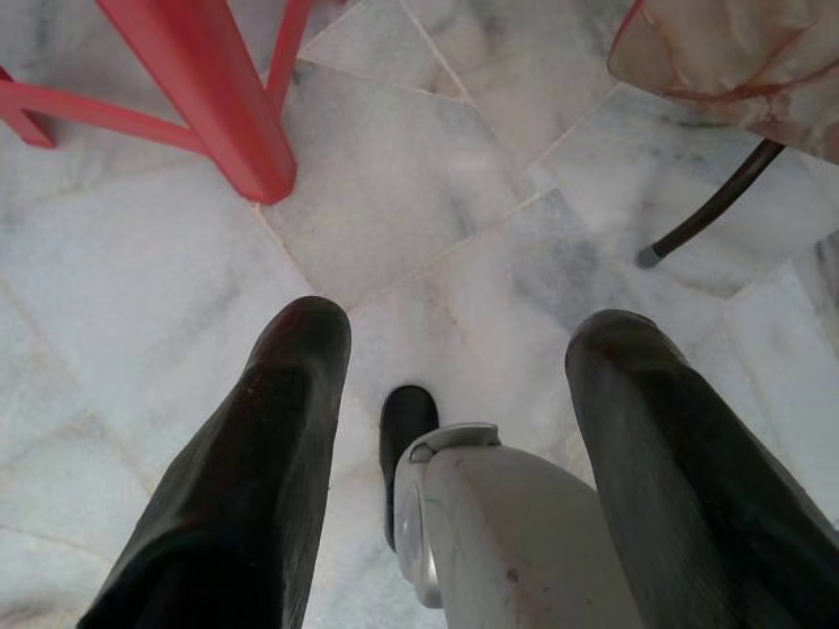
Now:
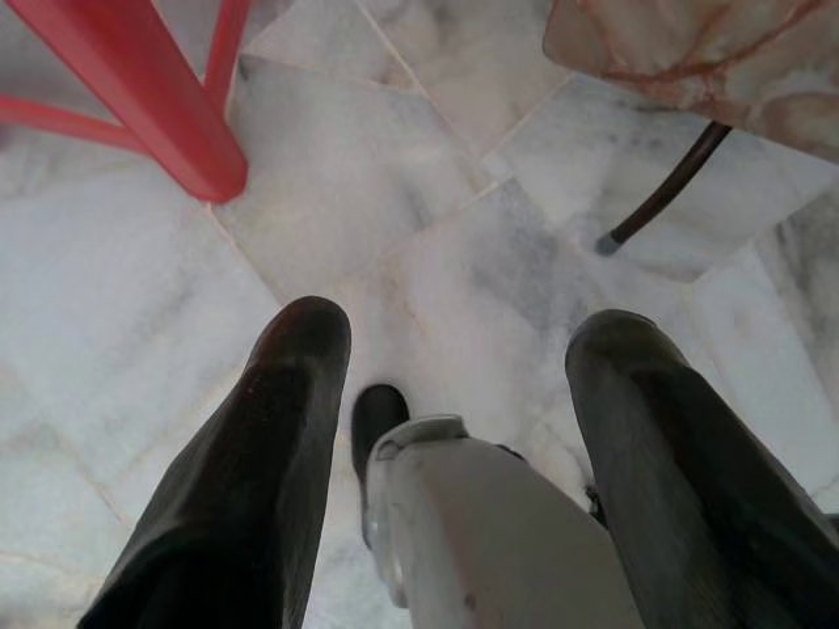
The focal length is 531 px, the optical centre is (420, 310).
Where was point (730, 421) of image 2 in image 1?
on the gripper
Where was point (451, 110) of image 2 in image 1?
[497, 120]
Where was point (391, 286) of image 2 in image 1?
[433, 291]
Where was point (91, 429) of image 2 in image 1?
[136, 421]
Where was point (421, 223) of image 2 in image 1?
[465, 230]
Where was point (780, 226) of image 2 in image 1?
[820, 244]
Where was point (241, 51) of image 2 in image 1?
[297, 55]
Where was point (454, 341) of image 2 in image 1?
[494, 348]
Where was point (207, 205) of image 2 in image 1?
[256, 205]
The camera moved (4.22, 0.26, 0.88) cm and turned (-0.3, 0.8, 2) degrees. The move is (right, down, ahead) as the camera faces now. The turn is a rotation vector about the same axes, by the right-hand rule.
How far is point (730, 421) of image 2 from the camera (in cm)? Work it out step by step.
Same point in image 1: it moves with the camera, so can't triangulate
Estimated depth ≈ 6.7 cm
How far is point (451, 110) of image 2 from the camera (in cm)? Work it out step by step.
Same point in image 1: (497, 120)
Lens distortion: small
With the camera's turn undone = (497, 120) rotated by (0.3, -0.8, -2) degrees = (483, 115)
Parallax in x = 483 − 451 = 32 px
Pixels from centre = 483 − 420 = 63 px
Depth = (focal length × move right − pixels from centre × move ahead) / parallax = (531 × 4.22 − 63 × 0.88) / 32 = (2240.82 − 55.44) / 32 = 2185.38 / 32 = 68.3 cm
